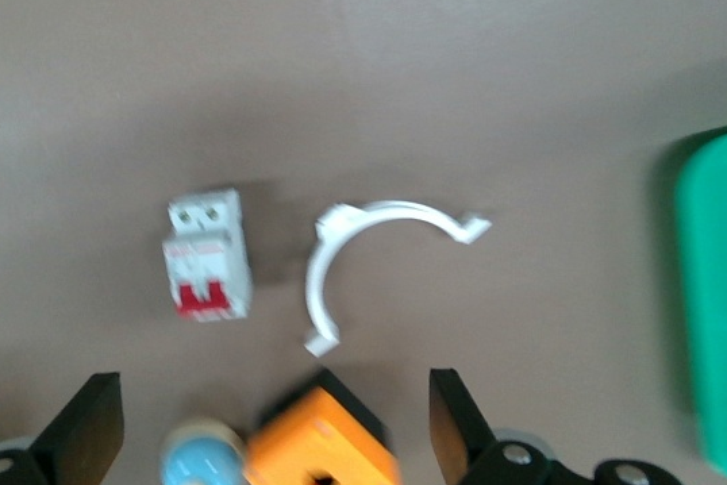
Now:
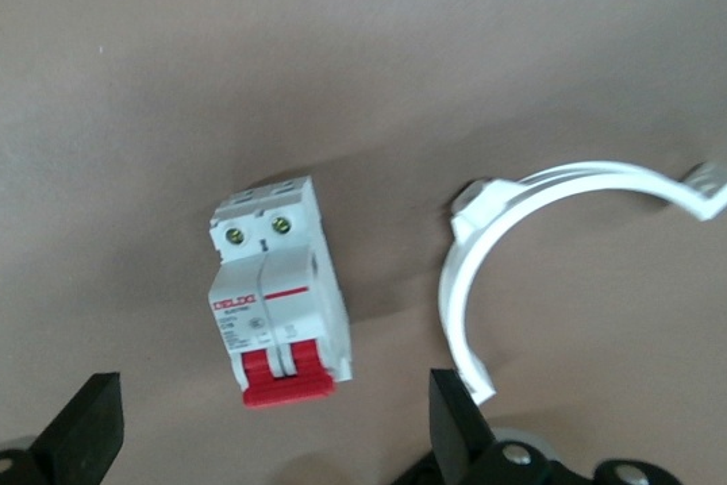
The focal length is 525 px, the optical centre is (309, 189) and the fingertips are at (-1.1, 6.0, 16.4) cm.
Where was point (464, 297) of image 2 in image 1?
[322, 278]
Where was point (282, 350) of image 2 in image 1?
[204, 286]
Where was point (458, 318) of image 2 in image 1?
[318, 291]
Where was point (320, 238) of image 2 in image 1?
[237, 227]
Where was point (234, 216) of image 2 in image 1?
[184, 205]
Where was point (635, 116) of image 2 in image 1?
[431, 177]
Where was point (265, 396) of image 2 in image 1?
[190, 311]
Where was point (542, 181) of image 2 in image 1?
[374, 209]
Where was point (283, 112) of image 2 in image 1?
[223, 147]
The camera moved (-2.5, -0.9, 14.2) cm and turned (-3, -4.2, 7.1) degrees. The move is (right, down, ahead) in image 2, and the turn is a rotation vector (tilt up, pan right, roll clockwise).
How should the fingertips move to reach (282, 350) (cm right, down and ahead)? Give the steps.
In image 1: (204, 286)
Lens distortion: small
With the camera's turn undone = (204, 286) rotated by (3, 4.2, -7.1) degrees = (255, 267)
Shift in y = 267 - 350 = -83 px
Pixels from centre = 267 - 189 = 78 px
Depth = (focal length * move down - pixels from centre * move ahead) / shift = (525 * (-0.9) - 78 * 14.2) / (-83) = (-472.5 - 1107.6) / (-83) = -1580.1 / (-83) = 19.0 cm
Right of the camera = (x - centre x) * depth / focal length = (282 - 309) * 19.0 / 525 = -1.0 cm
Down from the camera = (y - centre y) * depth / focal length = (350 - 189) * 19.0 / 525 = 5.8 cm
From the fingertips = (right, down, depth) - fingertips = (-1.0, 5.8, 19.0) - (-1.1, 6.0, 16.4) = (0.1, -0.2, 2.6) cm
Is that point where the fingertips would close? no
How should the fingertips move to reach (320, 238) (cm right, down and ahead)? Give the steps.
In image 1: (237, 227)
Lens distortion: small
With the camera's turn undone = (237, 227) rotated by (3, 4.2, -7.1) degrees = (279, 205)
Shift in x = 279 - 320 = -41 px
Pixels from centre = 279 - 309 = -30 px
Depth = (focal length * move right - pixels from centre * move ahead) / shift = (525 * (-2.5) - (-30) * 14.2) / (-41) = (-1312.5 - (-426)) / (-41) = -886.5 / (-41) = 21.6 cm
Right of the camera = (x - centre x) * depth / focal length = (320 - 309) * 21.6 / 525 = 0.5 cm
Down from the camera = (y - centre y) * depth / focal length = (238 - 189) * 21.6 / 525 = 2.0 cm
From the fingertips = (right, down, depth) - fingertips = (0.5, 2.0, 21.6) - (-1.1, 6.0, 16.4) = (1.6, -4.0, 5.2) cm
Is that point where the fingertips would close? no
